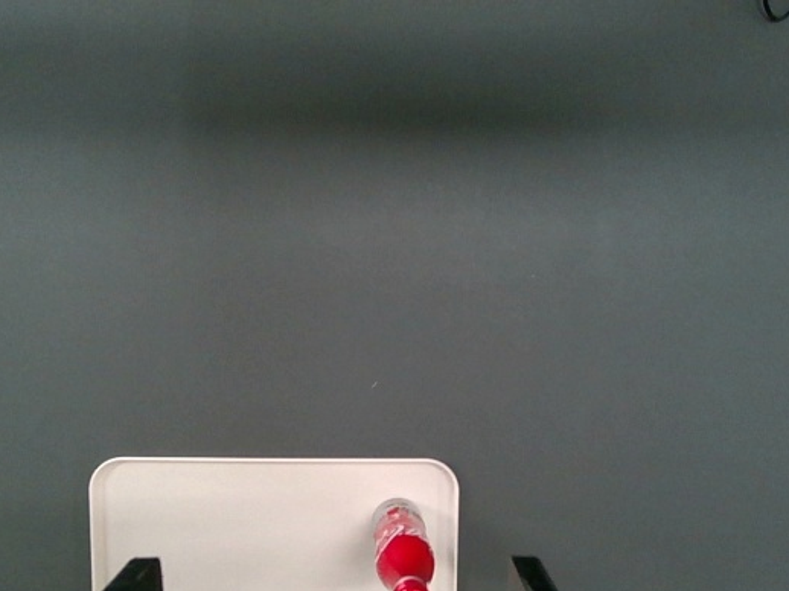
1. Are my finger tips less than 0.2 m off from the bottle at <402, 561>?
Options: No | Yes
No
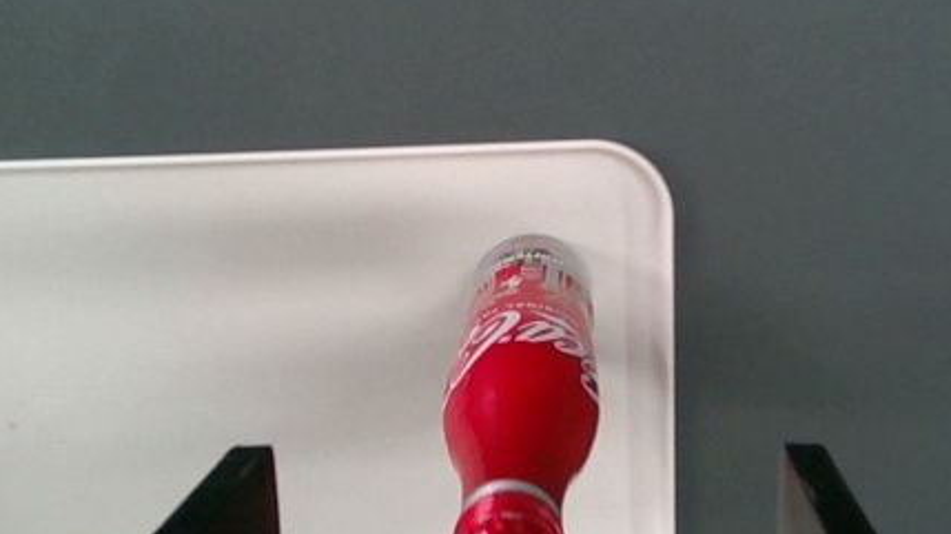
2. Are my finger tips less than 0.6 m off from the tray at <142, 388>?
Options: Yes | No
Yes
